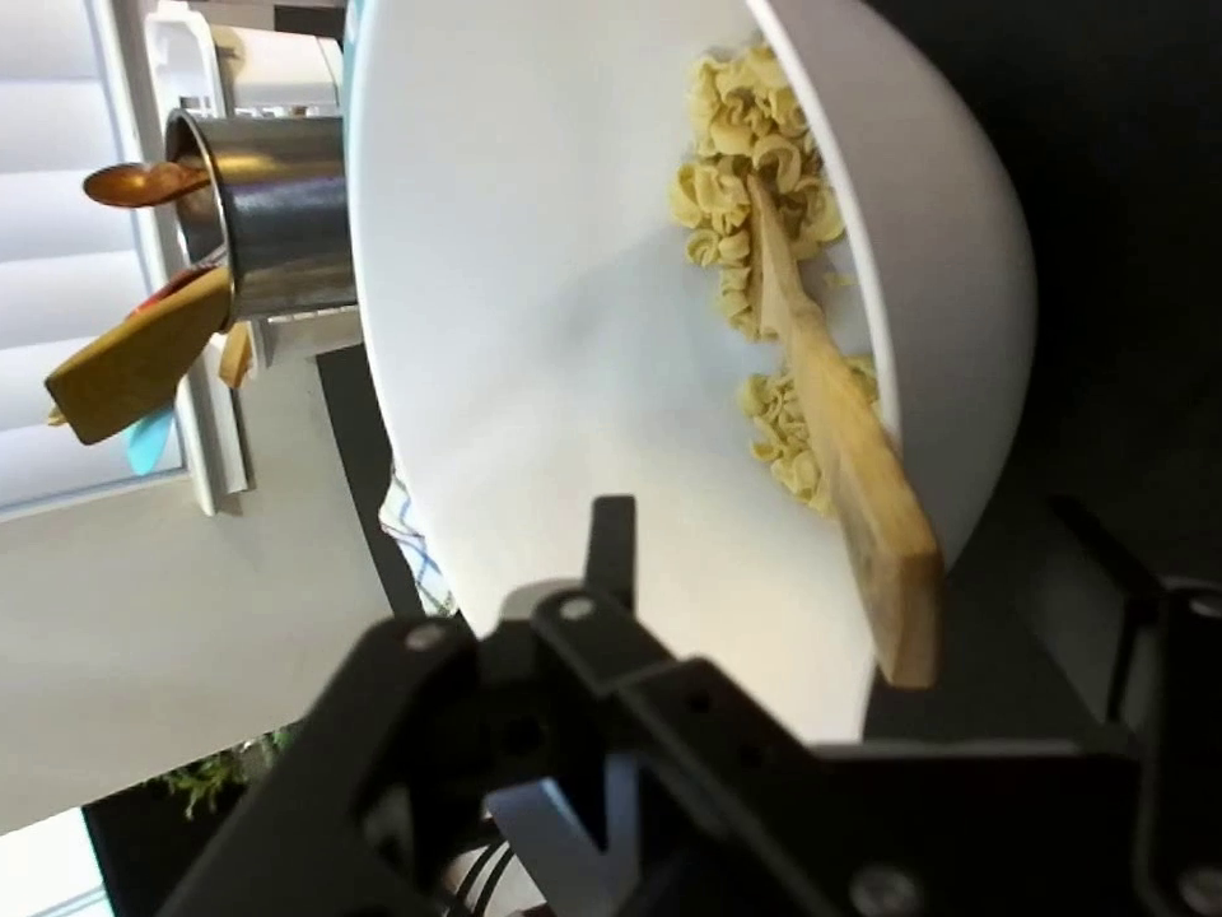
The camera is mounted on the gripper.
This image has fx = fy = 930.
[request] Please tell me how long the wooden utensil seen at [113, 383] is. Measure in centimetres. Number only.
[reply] 11.8
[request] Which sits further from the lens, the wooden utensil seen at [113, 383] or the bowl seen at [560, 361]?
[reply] wooden utensil
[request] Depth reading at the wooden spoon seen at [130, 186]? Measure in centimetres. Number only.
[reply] 61.8
